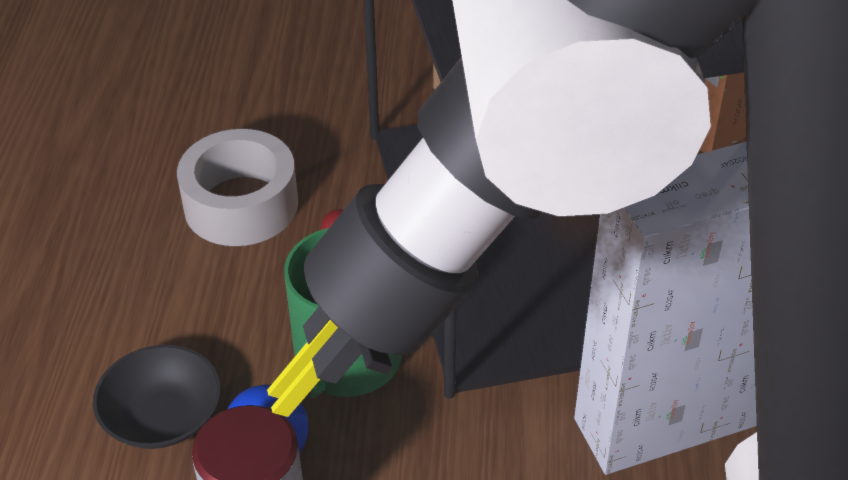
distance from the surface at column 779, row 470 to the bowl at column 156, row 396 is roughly 52.8 cm
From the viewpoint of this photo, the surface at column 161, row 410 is 107.3 cm away.
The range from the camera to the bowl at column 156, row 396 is 108.3 cm.
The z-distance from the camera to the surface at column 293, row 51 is 140.3 cm.
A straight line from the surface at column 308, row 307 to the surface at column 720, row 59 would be 36.0 cm long.
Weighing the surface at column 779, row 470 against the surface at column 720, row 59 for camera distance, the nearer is the surface at column 779, row 470.
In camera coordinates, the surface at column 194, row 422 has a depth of 106.1 cm.
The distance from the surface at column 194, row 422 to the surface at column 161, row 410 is 3.2 cm.
